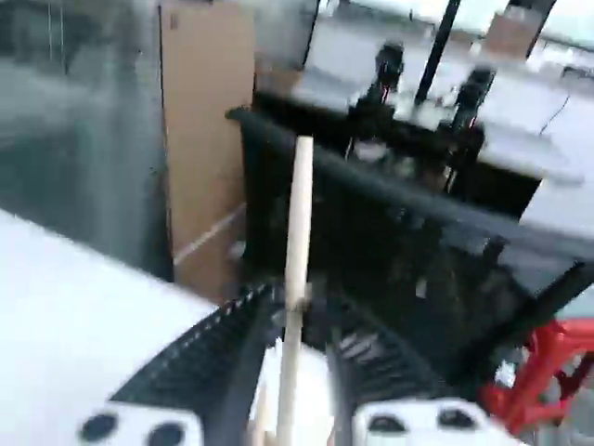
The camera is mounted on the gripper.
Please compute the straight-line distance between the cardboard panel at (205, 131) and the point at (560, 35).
156 cm
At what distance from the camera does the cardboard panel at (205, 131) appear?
121 cm
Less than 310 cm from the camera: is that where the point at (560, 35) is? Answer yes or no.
yes
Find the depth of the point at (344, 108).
150 cm
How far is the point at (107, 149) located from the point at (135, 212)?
20 cm
